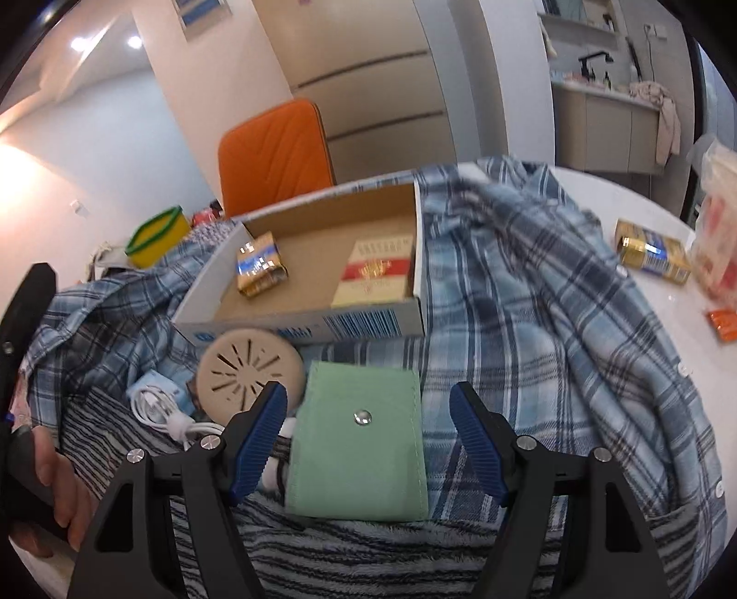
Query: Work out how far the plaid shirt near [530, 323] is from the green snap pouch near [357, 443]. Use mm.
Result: 134mm.
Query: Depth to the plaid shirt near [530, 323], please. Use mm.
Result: 169mm.
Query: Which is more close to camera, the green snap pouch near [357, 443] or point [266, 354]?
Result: The green snap pouch near [357, 443].
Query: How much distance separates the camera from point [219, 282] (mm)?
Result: 312mm.
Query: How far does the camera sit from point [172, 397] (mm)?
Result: 187mm.
